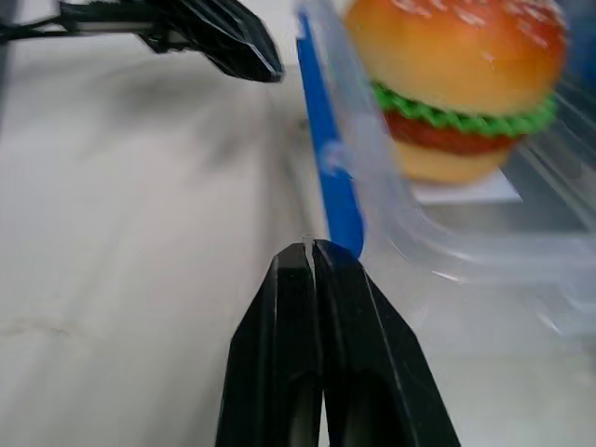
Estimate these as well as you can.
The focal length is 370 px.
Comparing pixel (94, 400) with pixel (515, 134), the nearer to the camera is pixel (94, 400).
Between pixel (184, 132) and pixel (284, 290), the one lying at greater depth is pixel (184, 132).
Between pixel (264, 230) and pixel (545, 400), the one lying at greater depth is pixel (264, 230).
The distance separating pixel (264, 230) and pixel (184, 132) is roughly 9.9cm.
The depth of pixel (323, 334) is 6.5cm.
